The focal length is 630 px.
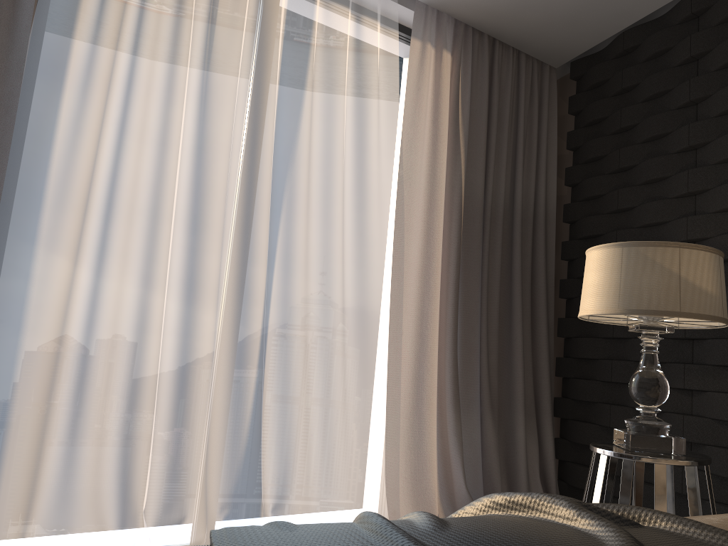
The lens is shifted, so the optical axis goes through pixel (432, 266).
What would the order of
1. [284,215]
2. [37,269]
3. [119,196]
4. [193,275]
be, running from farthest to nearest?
1. [284,215]
2. [193,275]
3. [119,196]
4. [37,269]

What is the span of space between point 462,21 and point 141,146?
66.3 inches

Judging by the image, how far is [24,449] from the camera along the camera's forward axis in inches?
75.2

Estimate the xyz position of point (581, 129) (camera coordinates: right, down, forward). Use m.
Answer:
(0.78, -0.72, 3.27)

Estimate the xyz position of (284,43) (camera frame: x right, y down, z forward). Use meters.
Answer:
(-0.61, -0.93, 2.60)

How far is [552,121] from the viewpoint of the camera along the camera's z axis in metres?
3.46

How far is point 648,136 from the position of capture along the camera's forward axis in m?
2.81

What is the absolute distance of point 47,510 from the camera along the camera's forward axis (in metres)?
2.00

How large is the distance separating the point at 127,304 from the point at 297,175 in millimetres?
808

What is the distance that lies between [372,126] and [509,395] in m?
1.41

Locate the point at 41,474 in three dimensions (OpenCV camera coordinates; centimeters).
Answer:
(-125, 66, 199)

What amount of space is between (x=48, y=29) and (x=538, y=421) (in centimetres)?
258

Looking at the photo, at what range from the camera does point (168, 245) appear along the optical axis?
2186 millimetres

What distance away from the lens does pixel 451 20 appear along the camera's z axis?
3.11 m

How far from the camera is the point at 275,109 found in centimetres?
248

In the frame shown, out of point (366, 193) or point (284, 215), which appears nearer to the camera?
point (284, 215)

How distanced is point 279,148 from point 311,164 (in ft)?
0.48

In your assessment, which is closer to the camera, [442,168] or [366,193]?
[366,193]

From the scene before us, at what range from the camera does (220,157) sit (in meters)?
2.32

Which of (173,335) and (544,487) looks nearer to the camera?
(173,335)

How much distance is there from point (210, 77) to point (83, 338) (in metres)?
1.04

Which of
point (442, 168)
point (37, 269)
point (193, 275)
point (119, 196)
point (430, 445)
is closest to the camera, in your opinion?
point (37, 269)

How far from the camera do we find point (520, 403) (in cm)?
294
